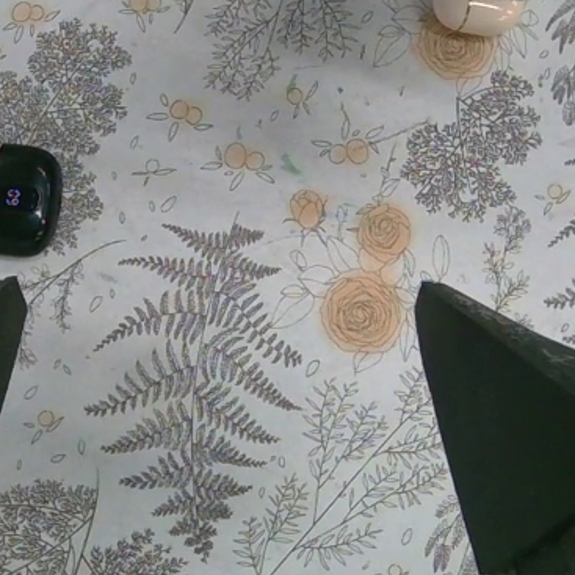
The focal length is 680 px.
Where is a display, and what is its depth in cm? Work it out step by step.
Pixel: (13, 182)
Endpoints: (6, 253), (17, 144)
Apparent size = √((17 - 6)² + (253 - 144)²) = 110 px
True size ≈ 5.1 cm
Distance = focal length · true size / apparent size = 680 · 5.1 / 110 = 31.5 cm
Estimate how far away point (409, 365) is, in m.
0.326
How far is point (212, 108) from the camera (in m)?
0.340
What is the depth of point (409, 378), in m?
0.325
